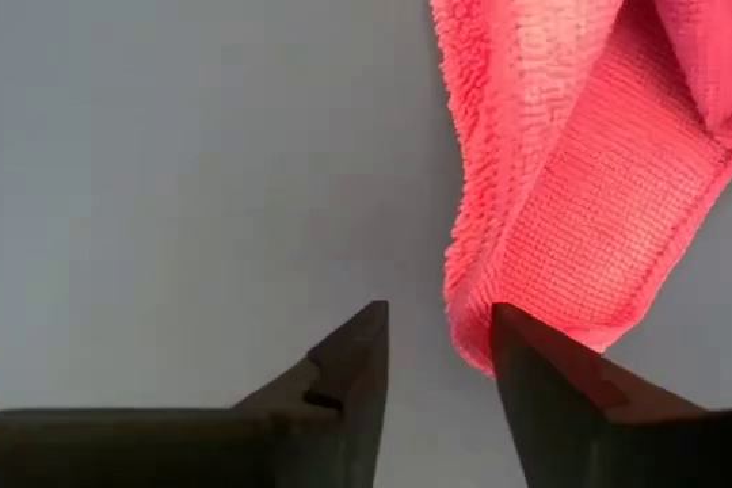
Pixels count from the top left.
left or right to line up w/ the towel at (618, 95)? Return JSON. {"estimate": "right"}
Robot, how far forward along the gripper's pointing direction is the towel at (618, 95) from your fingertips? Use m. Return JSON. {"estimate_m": 0.033}
